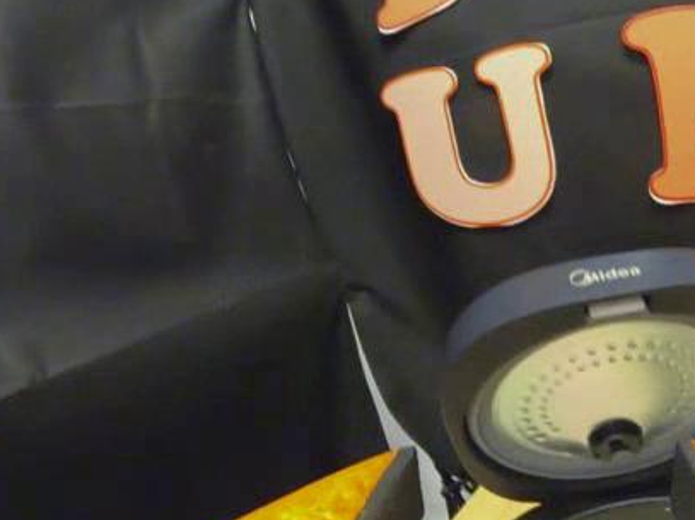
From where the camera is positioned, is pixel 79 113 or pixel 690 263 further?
pixel 79 113

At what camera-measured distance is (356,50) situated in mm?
954

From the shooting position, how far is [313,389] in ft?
3.439

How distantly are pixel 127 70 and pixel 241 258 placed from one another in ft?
1.390

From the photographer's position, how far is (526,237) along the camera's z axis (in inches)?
32.33

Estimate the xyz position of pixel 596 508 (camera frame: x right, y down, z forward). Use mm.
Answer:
(189, 244, 380)

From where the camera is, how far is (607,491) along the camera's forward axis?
1.254 feet

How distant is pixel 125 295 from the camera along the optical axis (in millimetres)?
792

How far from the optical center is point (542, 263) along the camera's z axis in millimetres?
817

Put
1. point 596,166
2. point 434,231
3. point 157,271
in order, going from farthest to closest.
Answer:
point 434,231, point 157,271, point 596,166

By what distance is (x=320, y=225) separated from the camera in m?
1.116

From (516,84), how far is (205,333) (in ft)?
2.170

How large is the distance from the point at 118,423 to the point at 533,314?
27.24 inches

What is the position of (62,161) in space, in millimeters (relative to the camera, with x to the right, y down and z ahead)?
(-446, -152, 741)

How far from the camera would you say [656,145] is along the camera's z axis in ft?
2.077

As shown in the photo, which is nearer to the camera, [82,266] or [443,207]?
[82,266]

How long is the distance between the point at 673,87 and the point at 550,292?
0.527m

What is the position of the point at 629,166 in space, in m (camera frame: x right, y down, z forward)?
(0.384, -0.149, 0.670)

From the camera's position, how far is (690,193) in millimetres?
619

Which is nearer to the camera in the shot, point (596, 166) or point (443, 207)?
point (596, 166)

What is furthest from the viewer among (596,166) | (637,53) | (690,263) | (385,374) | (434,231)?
(385,374)

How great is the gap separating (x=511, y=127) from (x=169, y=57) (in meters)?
0.632

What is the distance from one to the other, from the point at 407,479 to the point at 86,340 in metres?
0.713
